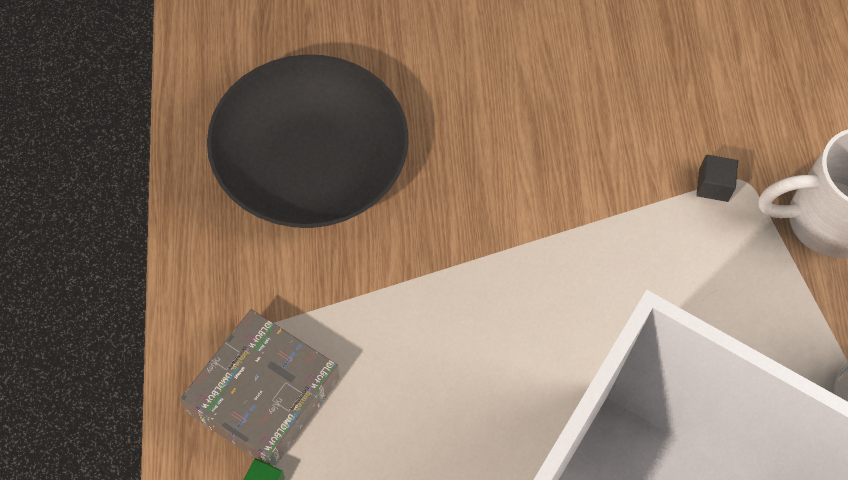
The distance between the lens and the mug is 89.4 cm.
The physical width of the box seen at <260, 388> comes out to 8.1 cm.
A grasp on the cube seen at <717, 178> requires a jaw opening of about 2.9 cm.
The width of the bowl is 15.3 cm.
